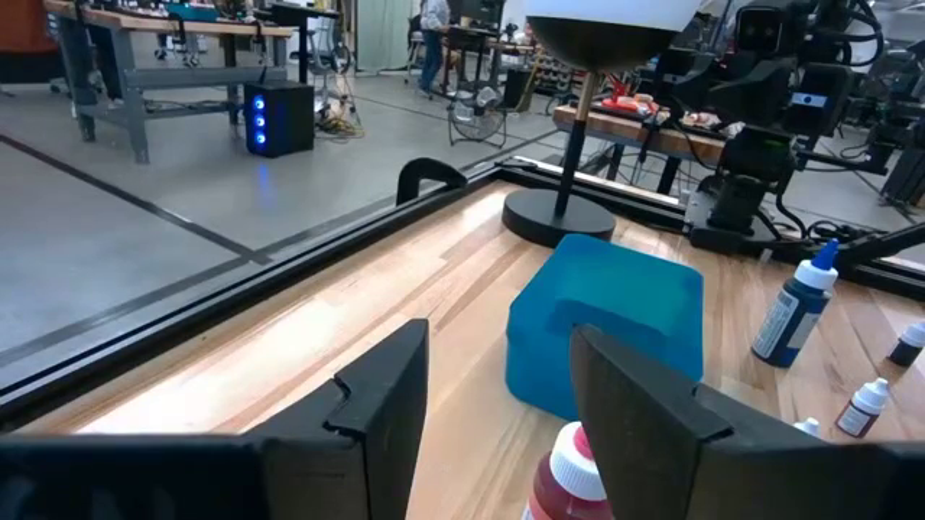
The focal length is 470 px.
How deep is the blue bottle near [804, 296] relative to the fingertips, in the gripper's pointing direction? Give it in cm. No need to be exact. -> 26
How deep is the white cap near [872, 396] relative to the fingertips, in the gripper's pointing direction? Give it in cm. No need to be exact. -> 19
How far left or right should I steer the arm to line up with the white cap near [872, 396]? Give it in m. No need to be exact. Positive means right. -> +0.29
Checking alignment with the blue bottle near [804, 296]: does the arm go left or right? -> right
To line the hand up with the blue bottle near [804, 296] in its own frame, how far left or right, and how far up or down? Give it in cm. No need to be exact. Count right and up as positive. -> (+27, -10)
